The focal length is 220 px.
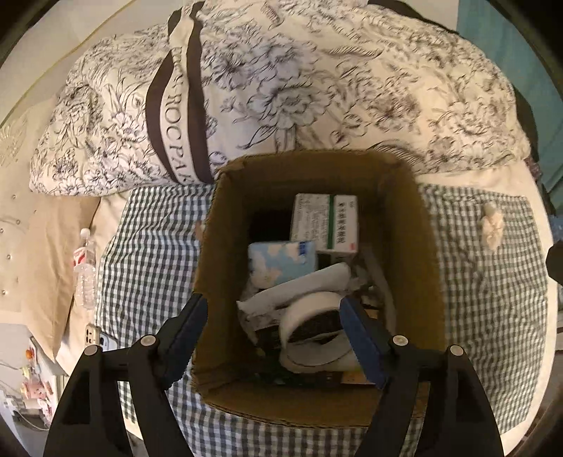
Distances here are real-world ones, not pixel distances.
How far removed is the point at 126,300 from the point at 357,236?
1.389 ft

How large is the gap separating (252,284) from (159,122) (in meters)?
0.334

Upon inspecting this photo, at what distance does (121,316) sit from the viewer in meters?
0.335

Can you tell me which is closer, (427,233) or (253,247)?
(427,233)

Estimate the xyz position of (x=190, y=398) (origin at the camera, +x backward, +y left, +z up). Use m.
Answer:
(-0.251, 0.133, -0.251)

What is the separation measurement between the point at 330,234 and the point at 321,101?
22.8 centimetres

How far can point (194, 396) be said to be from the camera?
0.252 m

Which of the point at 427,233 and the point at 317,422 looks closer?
the point at 317,422

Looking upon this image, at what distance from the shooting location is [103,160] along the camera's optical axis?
0.361 metres

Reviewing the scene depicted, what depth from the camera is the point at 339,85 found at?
0.929ft

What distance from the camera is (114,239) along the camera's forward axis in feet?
1.325

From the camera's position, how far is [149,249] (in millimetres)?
371

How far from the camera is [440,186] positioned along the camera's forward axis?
0.305 m

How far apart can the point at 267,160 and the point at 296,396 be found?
0.266 meters

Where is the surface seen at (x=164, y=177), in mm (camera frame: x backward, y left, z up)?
(-396, 230, 128)

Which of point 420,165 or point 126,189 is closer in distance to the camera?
point 420,165

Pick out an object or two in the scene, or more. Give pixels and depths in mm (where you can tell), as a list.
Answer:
- white tube (299, 288): 206 mm
- open cardboard box (419, 229): 191 mm
- light blue tissue pack (282, 262): 225 mm
- plastic water bottle (86, 267)
- floral duvet (317, 81): 285 mm
- checked cloth (148, 253): 369 mm

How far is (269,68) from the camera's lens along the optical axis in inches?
10.95
